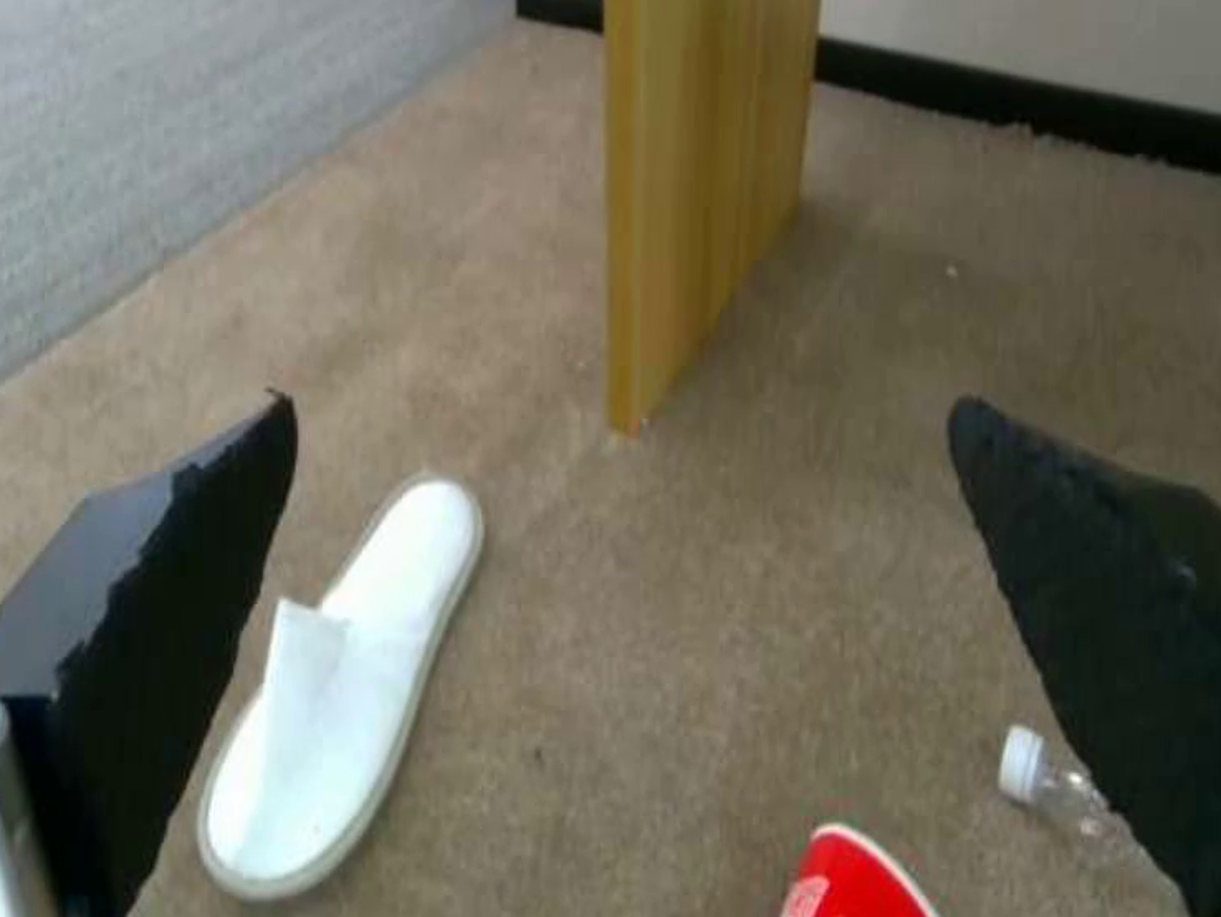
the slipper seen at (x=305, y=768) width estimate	97 millimetres.
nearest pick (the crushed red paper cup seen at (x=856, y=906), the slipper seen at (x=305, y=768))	The crushed red paper cup.
